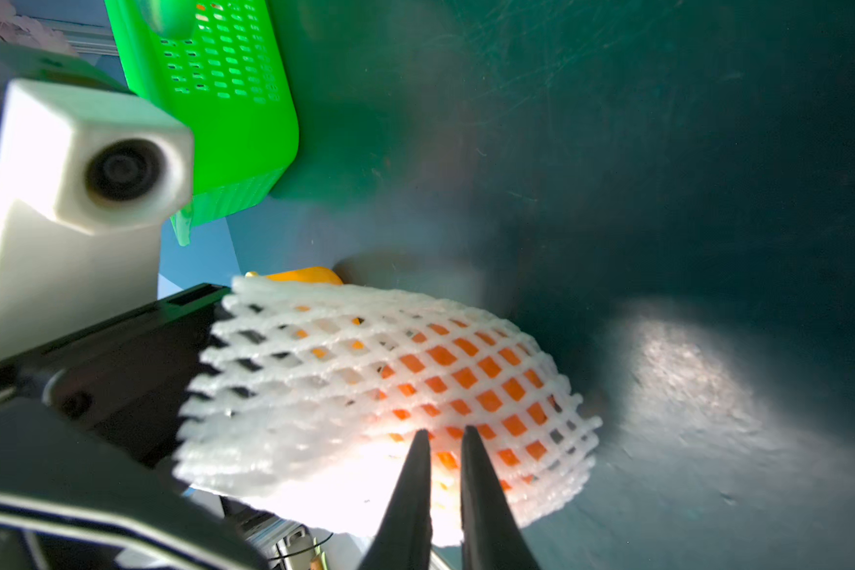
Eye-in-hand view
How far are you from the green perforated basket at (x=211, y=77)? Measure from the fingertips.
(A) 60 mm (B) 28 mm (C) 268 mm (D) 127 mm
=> C
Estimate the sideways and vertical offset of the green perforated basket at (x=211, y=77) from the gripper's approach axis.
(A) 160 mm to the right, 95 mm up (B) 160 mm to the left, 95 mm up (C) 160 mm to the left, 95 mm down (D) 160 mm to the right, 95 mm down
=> B
